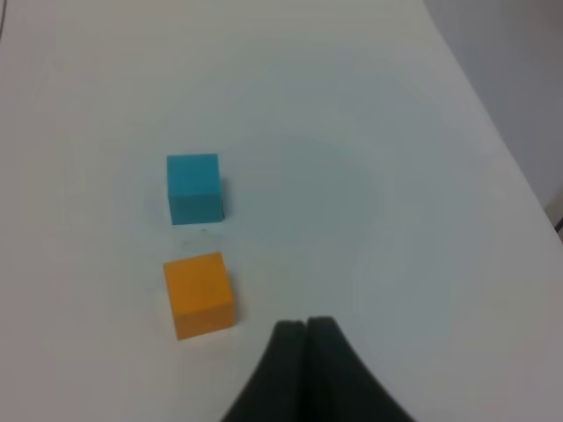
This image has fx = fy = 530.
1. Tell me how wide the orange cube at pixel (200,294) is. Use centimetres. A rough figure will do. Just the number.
4
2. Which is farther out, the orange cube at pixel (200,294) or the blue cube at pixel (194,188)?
blue cube
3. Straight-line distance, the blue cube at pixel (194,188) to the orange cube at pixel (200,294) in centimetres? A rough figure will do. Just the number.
9
